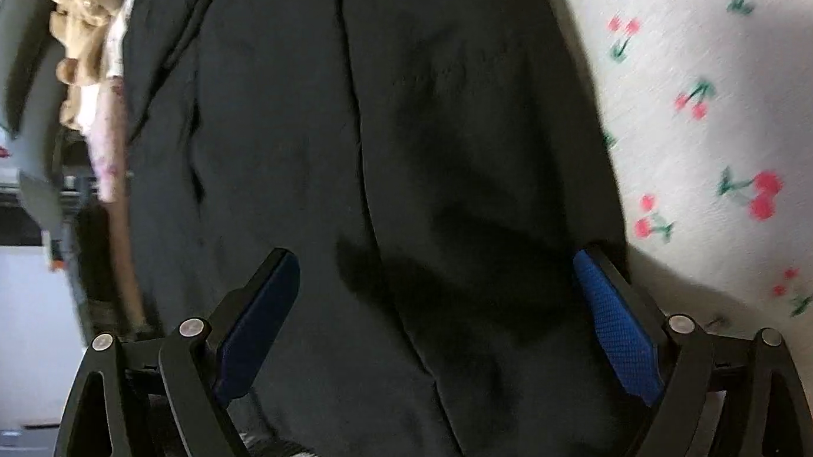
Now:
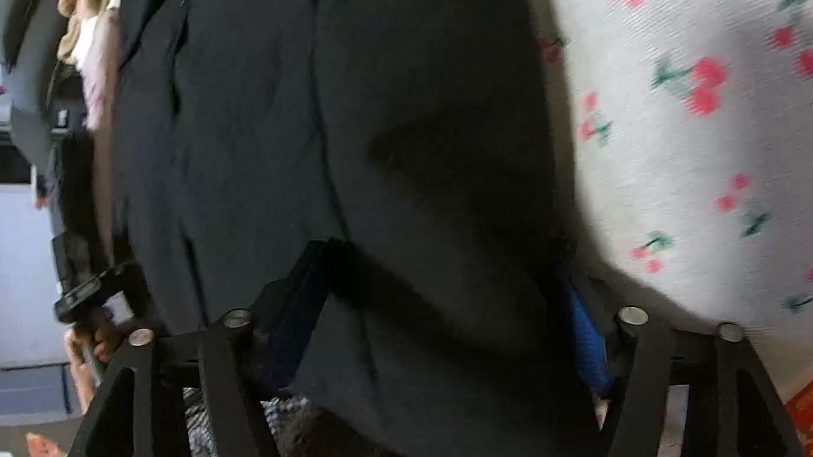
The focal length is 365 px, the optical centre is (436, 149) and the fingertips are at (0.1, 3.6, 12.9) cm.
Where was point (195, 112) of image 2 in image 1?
[220, 199]
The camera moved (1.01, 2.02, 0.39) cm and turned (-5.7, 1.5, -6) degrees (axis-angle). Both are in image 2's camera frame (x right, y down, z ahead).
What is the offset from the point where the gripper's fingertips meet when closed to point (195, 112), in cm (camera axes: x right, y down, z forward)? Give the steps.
Same point in image 1: (220, 199)
Lens distortion: too large to triangulate
Depth by eye ≈ 21.4 cm
Right of the camera ≈ -16.8 cm
Down from the camera ≈ -2.6 cm
From the fingertips = (right, down, depth) − fingertips = (-16.8, -2.6, 21.4) − (0.1, 3.6, 12.9) = (-16.9, -6.2, 8.5) cm
Between the fingers? no
